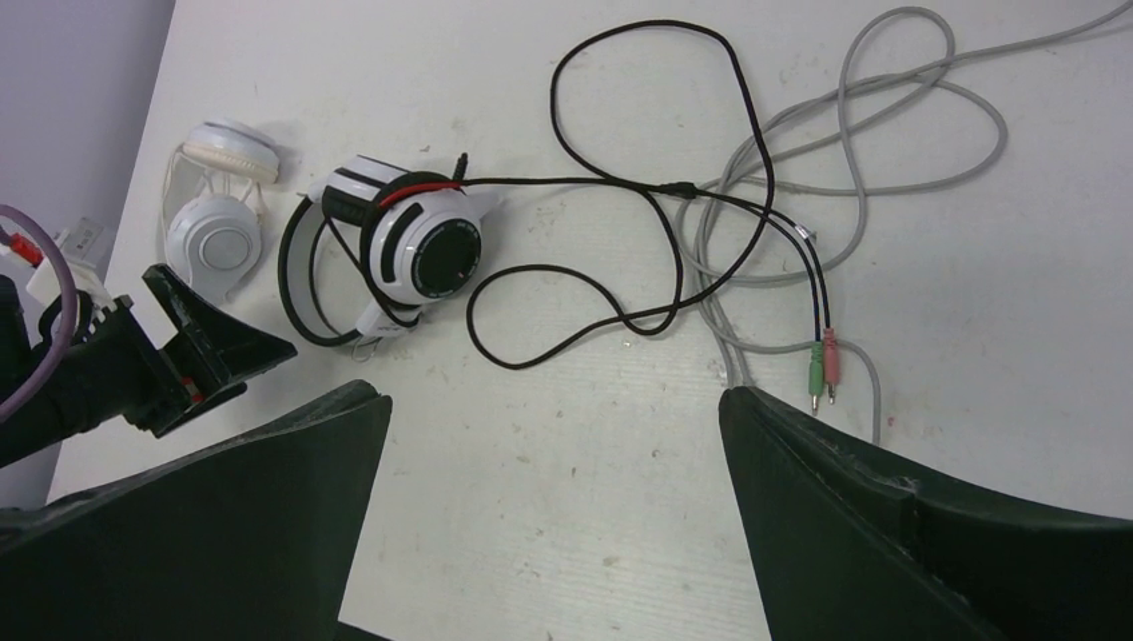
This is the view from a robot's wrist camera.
The headset located at (410,210): how wide?
Answer: 0.139 metres
What is the distance between the headset located at (410,210) and the small white headphones located at (214,246), measured point to point?
Answer: 0.263 metres
